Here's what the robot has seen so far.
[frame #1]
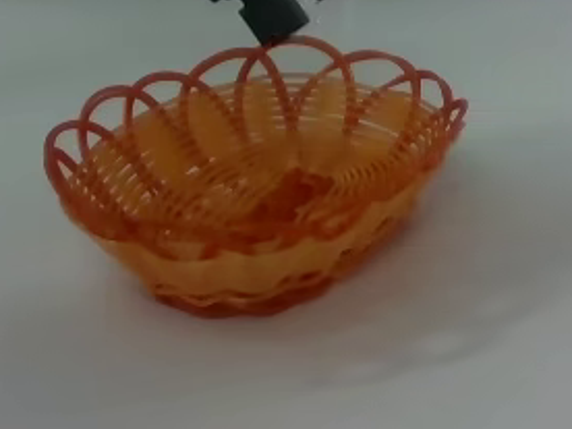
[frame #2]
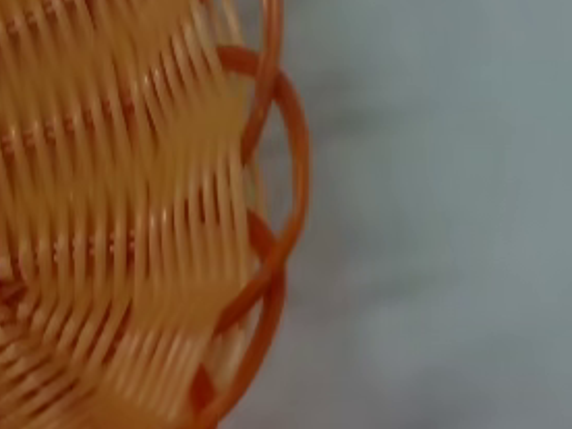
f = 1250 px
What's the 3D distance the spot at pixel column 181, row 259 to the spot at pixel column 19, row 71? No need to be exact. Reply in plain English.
The spot at pixel column 181, row 259 and the spot at pixel column 19, row 71 sit about 5 cm from each other.

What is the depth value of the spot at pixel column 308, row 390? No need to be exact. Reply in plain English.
Along the camera's viewing axis, the spot at pixel column 308, row 390 is 22 cm out.

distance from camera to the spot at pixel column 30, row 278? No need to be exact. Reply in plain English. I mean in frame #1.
The camera's distance to the spot at pixel column 30, row 278 comes out to 42 cm.

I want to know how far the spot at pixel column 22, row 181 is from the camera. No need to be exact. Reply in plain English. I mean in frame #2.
Along the camera's viewing axis, the spot at pixel column 22, row 181 is 22 cm out.

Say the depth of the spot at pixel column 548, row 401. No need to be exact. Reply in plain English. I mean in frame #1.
The spot at pixel column 548, row 401 is at a depth of 35 cm.

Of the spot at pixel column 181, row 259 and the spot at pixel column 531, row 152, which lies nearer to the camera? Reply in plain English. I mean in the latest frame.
Of the spot at pixel column 531, row 152 and the spot at pixel column 181, row 259, the one nearer the lens is the spot at pixel column 181, row 259.

